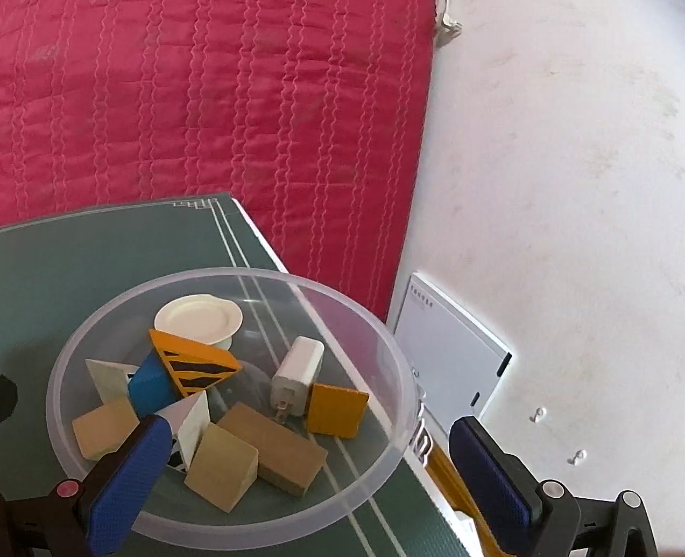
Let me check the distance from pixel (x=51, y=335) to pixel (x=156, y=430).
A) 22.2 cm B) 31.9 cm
A
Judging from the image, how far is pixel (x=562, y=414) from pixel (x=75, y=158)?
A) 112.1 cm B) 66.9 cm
A
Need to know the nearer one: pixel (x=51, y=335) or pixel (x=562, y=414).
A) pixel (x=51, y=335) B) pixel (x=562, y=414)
A
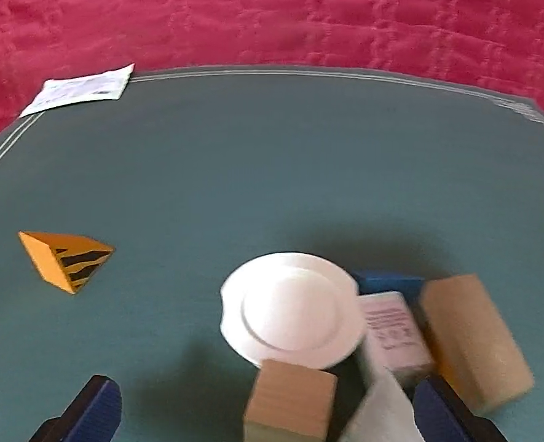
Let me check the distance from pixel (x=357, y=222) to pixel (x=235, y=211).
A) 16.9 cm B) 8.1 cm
B
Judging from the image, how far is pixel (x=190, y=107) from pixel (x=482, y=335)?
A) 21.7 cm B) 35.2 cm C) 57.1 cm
B
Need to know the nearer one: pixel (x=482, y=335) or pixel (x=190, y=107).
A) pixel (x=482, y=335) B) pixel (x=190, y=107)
A
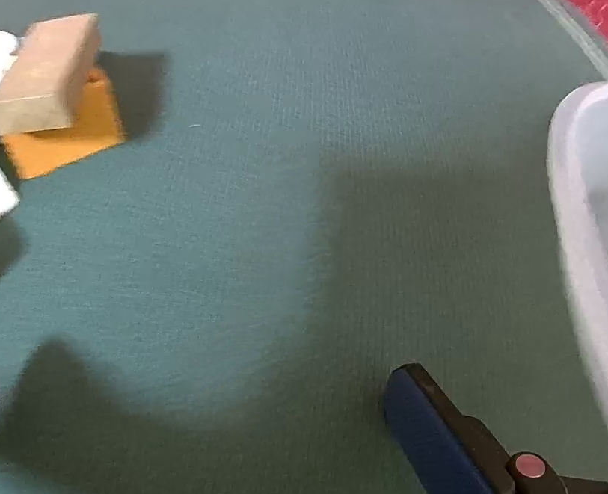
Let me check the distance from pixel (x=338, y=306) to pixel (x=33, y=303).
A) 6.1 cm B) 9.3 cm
B
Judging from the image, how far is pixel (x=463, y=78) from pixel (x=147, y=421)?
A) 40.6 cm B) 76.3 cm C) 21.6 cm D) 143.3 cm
C
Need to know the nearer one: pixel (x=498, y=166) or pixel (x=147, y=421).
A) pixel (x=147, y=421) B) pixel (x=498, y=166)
A
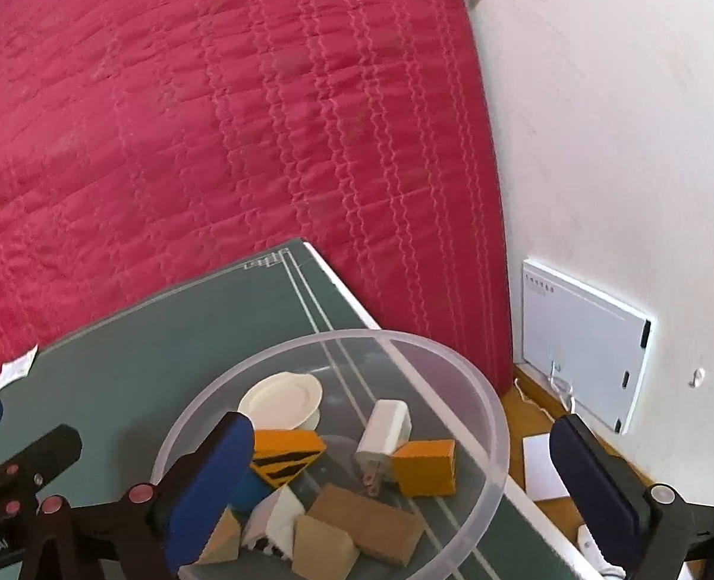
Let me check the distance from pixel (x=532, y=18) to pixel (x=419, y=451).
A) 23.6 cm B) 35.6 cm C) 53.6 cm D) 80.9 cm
D
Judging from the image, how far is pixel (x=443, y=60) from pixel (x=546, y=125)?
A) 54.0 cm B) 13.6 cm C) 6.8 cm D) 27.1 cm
D
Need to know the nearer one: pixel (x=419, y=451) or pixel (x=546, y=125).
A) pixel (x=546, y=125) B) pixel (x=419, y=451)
B
